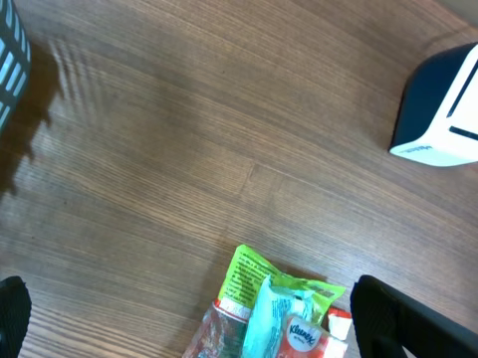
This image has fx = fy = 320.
Question: Distance from the end of the fingers to the white barcode scanner, please. [meters]
Answer: 0.367m

Question: The green packet, left of the hand or right of it?
Answer: right

Question: Would moving the gripper 0.29m in its pointing direction leave it still before the green packet? Answer yes or no.
Answer: no

